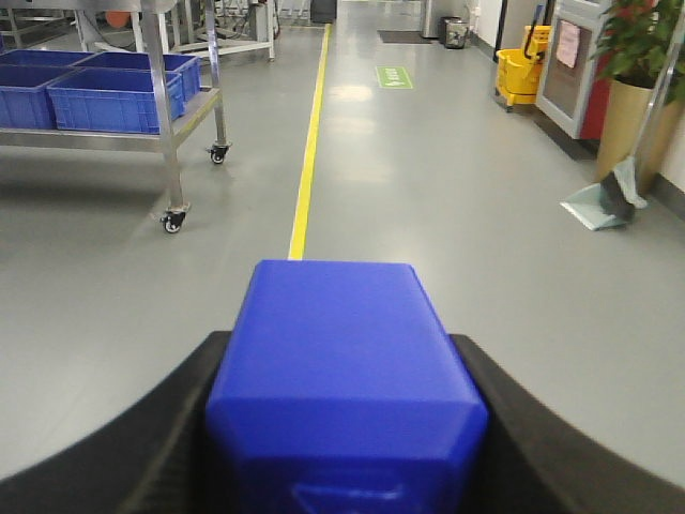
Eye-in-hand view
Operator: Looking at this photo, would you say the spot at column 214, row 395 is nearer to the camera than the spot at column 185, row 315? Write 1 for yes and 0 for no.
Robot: 1
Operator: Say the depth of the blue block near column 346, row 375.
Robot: 0.10m.
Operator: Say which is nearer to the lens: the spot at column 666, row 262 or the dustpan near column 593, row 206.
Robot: The spot at column 666, row 262.
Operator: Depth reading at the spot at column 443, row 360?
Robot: 0.10m.
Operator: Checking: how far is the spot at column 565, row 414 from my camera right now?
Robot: 1.38m.
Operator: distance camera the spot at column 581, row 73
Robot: 2.82m.
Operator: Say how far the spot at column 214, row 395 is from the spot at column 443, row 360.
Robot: 0.04m.
